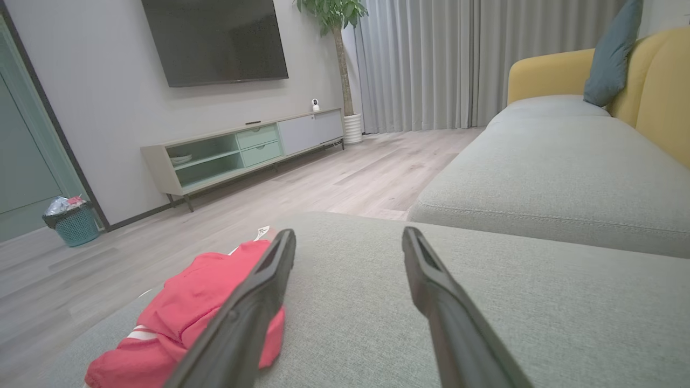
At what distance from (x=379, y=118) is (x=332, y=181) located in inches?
94.39

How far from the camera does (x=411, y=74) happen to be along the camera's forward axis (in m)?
3.54

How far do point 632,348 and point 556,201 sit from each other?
0.37 m

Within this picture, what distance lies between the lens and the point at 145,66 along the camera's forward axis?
1.84 meters

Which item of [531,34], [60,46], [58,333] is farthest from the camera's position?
[531,34]

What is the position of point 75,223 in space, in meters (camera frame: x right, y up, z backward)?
(-1.704, -0.052, -1.610)

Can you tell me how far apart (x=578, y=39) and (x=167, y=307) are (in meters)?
3.83

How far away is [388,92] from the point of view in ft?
12.48

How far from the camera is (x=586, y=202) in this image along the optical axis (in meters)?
0.46

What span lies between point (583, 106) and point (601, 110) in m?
0.12

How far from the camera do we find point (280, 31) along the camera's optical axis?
9.013ft

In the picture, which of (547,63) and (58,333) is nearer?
(58,333)

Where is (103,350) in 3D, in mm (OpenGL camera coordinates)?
(-289, -161, -304)

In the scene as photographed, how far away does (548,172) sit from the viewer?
22.26 inches

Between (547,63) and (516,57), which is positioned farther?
(516,57)

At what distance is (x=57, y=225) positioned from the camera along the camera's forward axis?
1550mm

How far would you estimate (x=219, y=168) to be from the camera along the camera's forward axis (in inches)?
85.00
